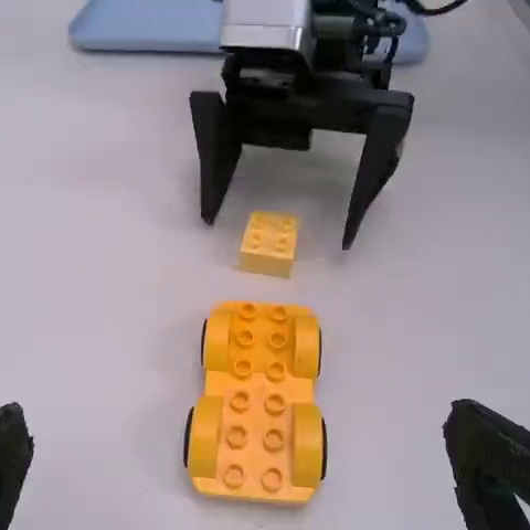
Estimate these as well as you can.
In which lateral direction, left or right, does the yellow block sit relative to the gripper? Right
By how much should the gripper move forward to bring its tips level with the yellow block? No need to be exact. ~171mm
